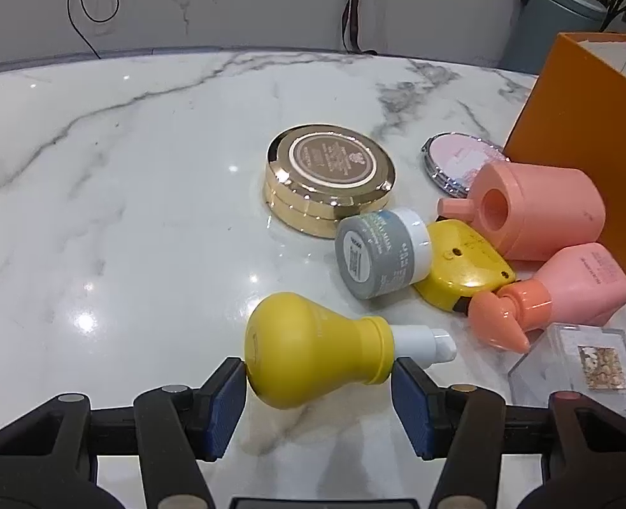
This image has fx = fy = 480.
the surface at (280, 349) compared to the surface at (55, 213), nearer:
the surface at (280, 349)
the surface at (72, 177) vs the surface at (351, 420) nearer camera:
the surface at (351, 420)
nearer of the surface at (320, 219) and the surface at (270, 48):
the surface at (320, 219)
